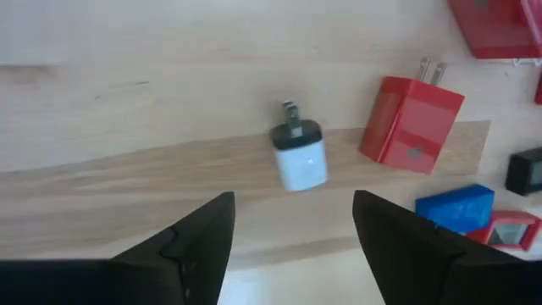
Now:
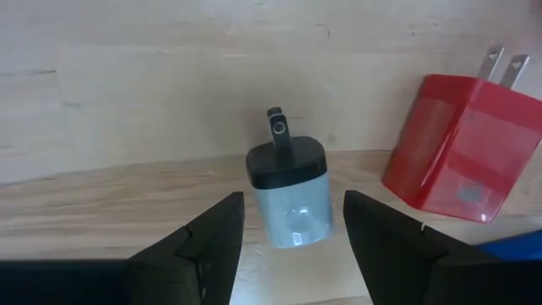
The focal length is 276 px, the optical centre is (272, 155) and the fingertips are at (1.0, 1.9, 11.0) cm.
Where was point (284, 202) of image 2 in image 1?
[295, 159]
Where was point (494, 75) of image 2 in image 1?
[426, 76]
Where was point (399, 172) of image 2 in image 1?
[369, 142]
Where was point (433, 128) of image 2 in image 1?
[387, 112]
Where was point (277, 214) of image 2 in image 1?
[289, 168]
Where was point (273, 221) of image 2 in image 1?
[286, 172]
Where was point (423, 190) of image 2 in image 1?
[384, 153]
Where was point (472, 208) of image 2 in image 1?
[416, 164]
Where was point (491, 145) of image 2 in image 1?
[425, 122]
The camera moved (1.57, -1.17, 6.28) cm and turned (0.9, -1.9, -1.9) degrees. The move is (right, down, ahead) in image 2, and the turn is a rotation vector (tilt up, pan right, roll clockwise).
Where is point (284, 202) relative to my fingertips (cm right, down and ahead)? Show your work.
In image 1: (295, 159)
Lens distortion: small
Without the rotation = (295, 159) rotated by (-0.9, 1.9, 1.9) degrees = (304, 164)
Parallax in y = 164 − 202 = -38 px
Pixels from centre = 164 − 155 = 9 px
Depth = (focal length × move down − pixels from centre × move ahead) ÷ parallax = (276 × (-1.17) − 9 × 6.28) ÷ (-38) = (-322.92 − 56.52) ÷ (-38) = -379.44 ÷ (-38) = 10.0 cm
Right of the camera = (x − centre x) × depth ÷ focal length = (284 − 272) × 10.0 ÷ 276 = 0.4 cm
Down from the camera = (y − centre y) × depth ÷ focal length = (202 − 155) × 10.0 ÷ 276 = 1.7 cm
From the fingertips = (right, down, depth) − fingertips = (0.4, 1.7, 10.0) − (1.0, 1.9, 11.0) = (-0.6, -0.2, -1.0) cm
Between the fingers? yes
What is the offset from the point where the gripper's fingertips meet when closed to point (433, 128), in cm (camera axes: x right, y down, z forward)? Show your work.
In image 1: (387, 112)
Lens distortion: small
Without the rotation = (387, 112) rotated by (-0.9, 1.9, 1.9) degrees = (399, 120)
Parallax in x = 399 − 433 = -34 px
Pixels from centre = 399 − 272 = 127 px
Depth = (focal length × move right − pixels from centre × move ahead) ÷ parallax = (276 × 1.57 − 127 × 6.28) ÷ (-34) = (433.32 − 797.56) ÷ (-34) = -364.24 ÷ (-34) = 10.7 cm
Right of the camera = (x − centre x) × depth ÷ focal length = (433 − 272) × 10.7 ÷ 276 = 6.2 cm
Down from the camera = (y − centre y) × depth ÷ focal length = (128 − 155) × 10.7 ÷ 276 = -1.0 cm
From the fingertips = (right, down, depth) − fingertips = (6.2, -1.0, 10.7) − (1.0, 1.9, 11.0) = (5.2, -2.9, -0.3) cm
Between the fingers? no
